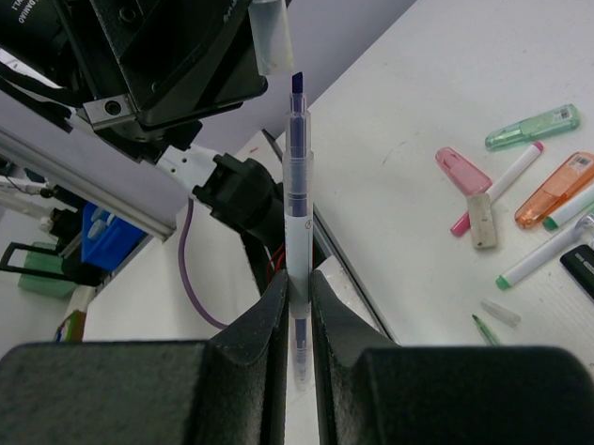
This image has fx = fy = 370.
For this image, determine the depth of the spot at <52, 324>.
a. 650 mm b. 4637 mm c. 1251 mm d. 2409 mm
d

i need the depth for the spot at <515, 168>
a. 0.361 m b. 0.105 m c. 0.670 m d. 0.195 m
a

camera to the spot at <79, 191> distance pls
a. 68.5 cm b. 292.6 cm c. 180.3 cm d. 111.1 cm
a

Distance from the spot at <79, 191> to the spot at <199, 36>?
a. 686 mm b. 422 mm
a

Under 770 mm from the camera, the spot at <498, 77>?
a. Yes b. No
a

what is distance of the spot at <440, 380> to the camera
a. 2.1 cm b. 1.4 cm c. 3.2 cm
c

